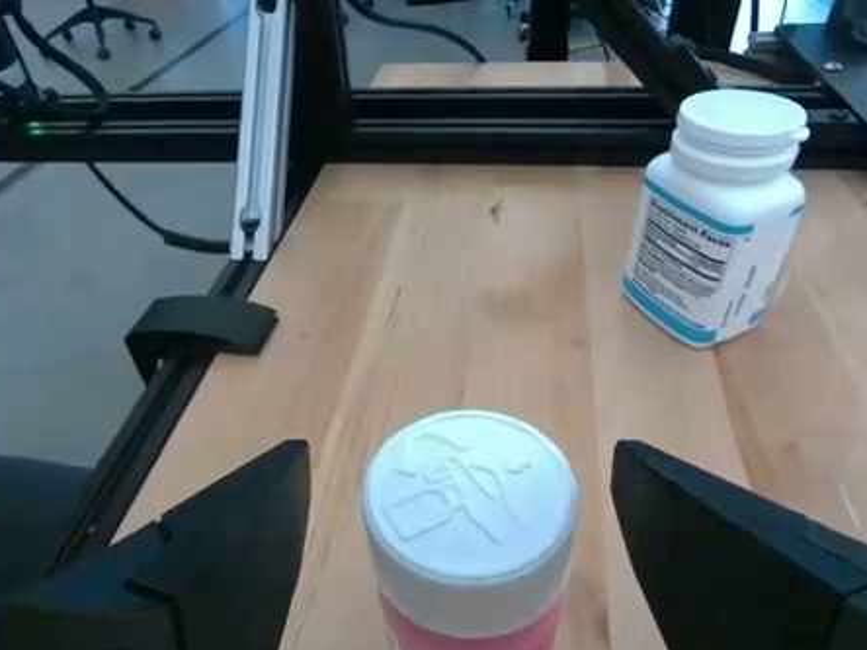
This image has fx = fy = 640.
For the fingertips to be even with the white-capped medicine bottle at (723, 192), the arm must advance 119 mm.
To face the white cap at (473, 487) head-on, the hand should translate 1 mm to the right and 5 mm down.
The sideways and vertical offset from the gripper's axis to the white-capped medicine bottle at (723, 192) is 93 mm to the right and 33 mm up.
